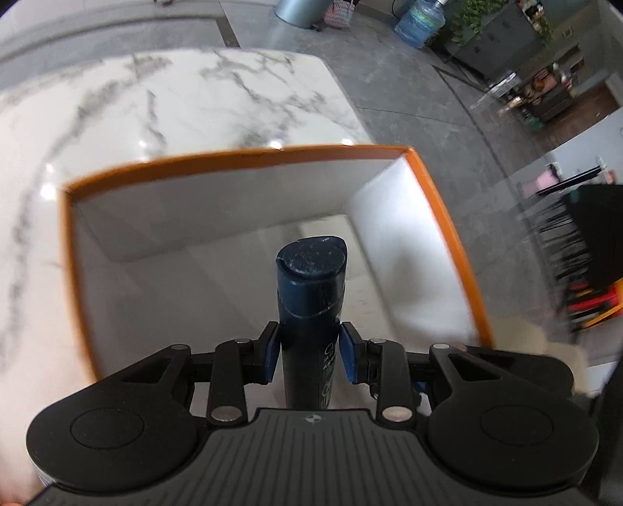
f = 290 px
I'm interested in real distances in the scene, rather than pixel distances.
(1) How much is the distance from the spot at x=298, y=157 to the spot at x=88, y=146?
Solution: 20.8 cm
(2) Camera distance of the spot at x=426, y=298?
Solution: 23.1 cm
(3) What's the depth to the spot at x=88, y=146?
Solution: 19.5 cm
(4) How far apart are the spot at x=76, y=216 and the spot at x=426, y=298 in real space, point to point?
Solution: 24.6 cm
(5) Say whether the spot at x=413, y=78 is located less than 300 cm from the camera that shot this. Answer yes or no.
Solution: yes
